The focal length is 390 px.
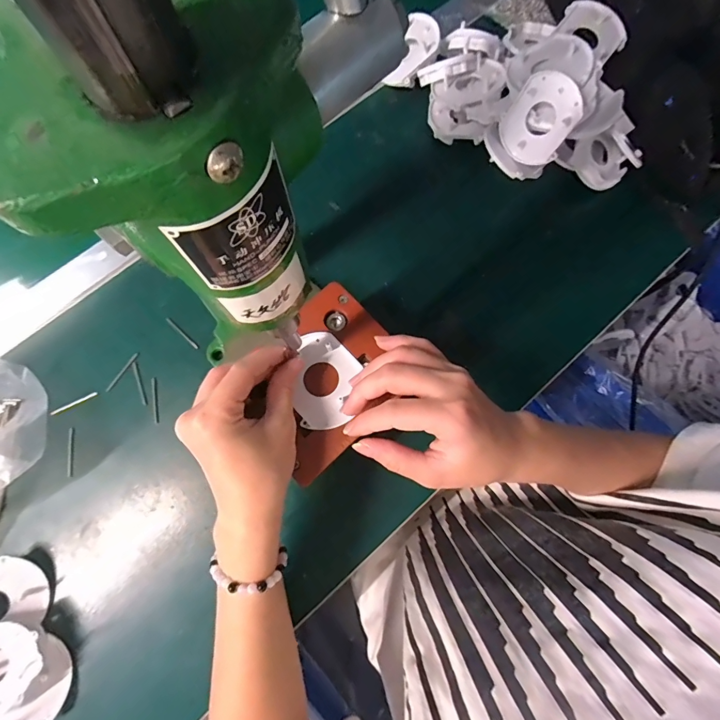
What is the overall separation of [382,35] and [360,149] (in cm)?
30.3

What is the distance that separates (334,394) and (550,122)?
12.20 inches

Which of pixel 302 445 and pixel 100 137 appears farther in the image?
pixel 302 445

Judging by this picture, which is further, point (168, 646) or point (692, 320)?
point (692, 320)

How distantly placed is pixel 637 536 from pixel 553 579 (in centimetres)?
5.6

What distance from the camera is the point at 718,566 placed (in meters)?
0.189

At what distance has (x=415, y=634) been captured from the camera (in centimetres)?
28.1

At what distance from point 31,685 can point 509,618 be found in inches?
13.23

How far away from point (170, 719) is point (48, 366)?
0.298 meters

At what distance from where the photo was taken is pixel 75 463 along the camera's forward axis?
33.0 cm

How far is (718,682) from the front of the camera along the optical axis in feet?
0.526

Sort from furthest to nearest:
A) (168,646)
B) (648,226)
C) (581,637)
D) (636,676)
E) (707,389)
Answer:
1. (707,389)
2. (648,226)
3. (168,646)
4. (581,637)
5. (636,676)

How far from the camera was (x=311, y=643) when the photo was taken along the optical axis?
0.724m

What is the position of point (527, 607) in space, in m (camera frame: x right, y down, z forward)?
(0.102, 0.150, 0.234)

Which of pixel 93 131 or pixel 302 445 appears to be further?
pixel 302 445

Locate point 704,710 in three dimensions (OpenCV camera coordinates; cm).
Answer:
(13.9, 14.2, 15.6)

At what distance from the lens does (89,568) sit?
1.032ft

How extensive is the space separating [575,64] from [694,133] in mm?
162

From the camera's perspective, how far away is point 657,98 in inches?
15.48

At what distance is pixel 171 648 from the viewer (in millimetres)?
305

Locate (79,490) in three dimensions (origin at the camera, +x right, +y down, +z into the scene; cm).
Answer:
(-23.7, 11.0, 32.7)

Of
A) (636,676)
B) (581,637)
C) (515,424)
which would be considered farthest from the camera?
(515,424)

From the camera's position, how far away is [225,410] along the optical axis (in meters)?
0.213
